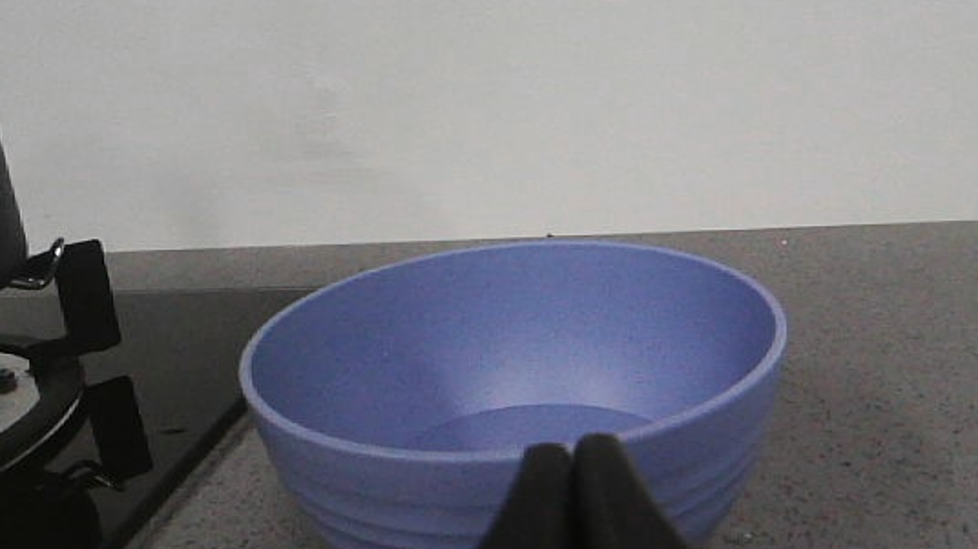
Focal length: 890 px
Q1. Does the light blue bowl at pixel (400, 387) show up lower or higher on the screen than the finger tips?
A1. higher

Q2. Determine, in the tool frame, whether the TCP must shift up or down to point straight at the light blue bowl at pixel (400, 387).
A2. down

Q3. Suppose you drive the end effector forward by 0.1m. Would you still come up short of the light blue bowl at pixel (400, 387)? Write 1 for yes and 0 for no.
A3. 1

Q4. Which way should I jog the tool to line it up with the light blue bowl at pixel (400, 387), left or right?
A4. left

